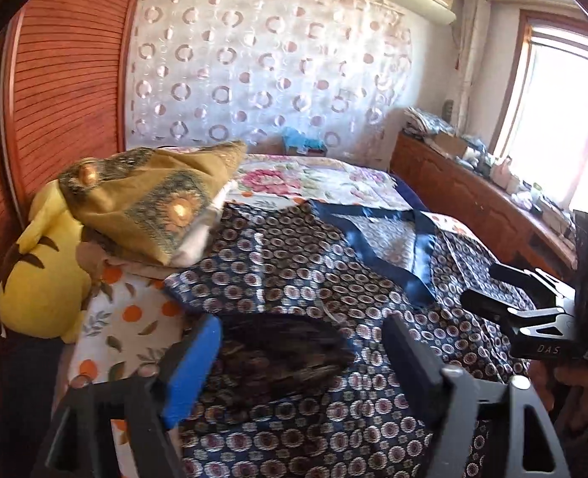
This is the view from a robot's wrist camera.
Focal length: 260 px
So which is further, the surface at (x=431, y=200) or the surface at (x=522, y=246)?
the surface at (x=431, y=200)
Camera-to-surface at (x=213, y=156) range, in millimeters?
331 millimeters
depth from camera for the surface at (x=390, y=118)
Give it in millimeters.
1925 millimeters
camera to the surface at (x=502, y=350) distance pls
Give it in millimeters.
233 millimeters
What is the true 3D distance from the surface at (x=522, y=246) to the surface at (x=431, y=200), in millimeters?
785 millimeters
